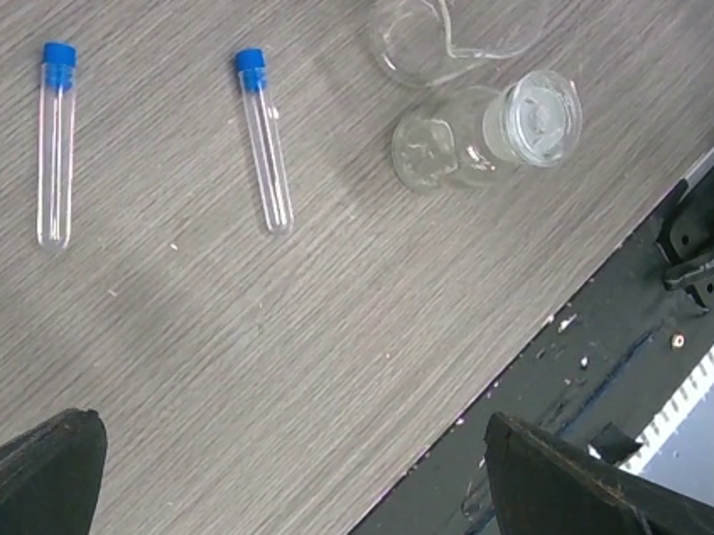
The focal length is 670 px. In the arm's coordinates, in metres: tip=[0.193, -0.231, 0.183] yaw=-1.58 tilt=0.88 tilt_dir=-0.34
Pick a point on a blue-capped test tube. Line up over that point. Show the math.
Blue-capped test tube: pixel (260, 112)
Spot straight below the gripper: (161, 362)
Gap right in the image: about 0.046 m
Gap up in the image: about 0.116 m
Image right, in the arm's axes = (cos(yaw), sin(yaw)) = (cos(-1.58), sin(-1.58)) = (-0.009, -1.000)
Image up, in the arm's axes = (-sin(yaw), cos(yaw)) = (1.000, -0.009)
Move = gap right * image right + gap up * image up = 0.046 * (-0.009, -1.000) + 0.116 * (1.000, -0.009) = (0.116, -0.047) m
Goal = tip + move = (0.193, -0.231) + (0.116, -0.047) = (0.309, -0.278) m
Length of the move = sqrt(0.116^2 + (-0.047)^2) = 0.125 m
Already lined up (within 0.02 m)? 0.125 >= 0.02, so no
